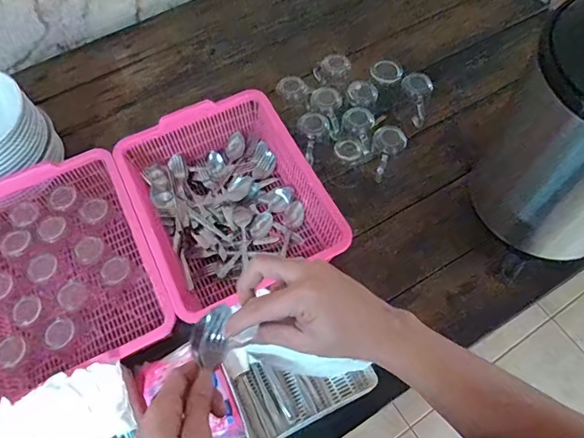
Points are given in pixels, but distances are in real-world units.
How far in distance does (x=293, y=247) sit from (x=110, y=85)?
633 millimetres

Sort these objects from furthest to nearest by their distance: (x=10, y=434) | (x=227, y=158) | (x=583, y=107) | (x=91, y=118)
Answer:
(x=91, y=118) > (x=227, y=158) > (x=10, y=434) > (x=583, y=107)

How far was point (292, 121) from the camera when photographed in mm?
947

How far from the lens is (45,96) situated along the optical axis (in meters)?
1.079

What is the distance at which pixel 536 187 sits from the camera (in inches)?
25.53

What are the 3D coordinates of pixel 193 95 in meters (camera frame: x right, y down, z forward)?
(-0.226, -0.283, 1.035)

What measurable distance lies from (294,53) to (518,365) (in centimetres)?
114.4

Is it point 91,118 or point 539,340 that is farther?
point 539,340

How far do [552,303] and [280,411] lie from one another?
3.677 feet

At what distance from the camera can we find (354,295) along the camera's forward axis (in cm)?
40.4

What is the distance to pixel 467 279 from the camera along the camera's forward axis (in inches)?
32.19

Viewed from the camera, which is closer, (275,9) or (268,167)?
(268,167)

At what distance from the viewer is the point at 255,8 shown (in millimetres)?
1236

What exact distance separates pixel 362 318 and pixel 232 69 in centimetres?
87.9

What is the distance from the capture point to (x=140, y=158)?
2.836 ft

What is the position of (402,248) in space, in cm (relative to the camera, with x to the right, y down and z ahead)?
(21.2, 5.7, 86.2)

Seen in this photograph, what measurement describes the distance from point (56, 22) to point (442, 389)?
1166 millimetres

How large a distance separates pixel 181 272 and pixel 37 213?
270 mm

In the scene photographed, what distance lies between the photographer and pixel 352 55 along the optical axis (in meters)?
1.079

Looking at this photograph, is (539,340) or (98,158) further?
(539,340)

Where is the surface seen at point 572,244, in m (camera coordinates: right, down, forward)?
(0.442, 0.040, 0.712)

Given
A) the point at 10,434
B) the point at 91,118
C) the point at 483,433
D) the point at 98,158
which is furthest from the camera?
the point at 91,118

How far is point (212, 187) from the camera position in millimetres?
886
